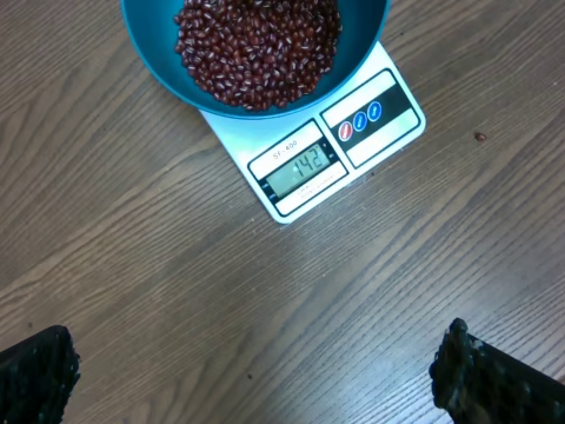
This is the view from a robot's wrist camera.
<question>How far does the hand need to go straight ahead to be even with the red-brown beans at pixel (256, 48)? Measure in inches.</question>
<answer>roughly 9 in</answer>
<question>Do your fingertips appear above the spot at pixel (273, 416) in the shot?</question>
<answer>yes</answer>
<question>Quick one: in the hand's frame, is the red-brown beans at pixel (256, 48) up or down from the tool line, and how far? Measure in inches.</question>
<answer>up: 2 in</answer>
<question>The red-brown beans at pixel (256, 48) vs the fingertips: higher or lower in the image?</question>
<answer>higher</answer>
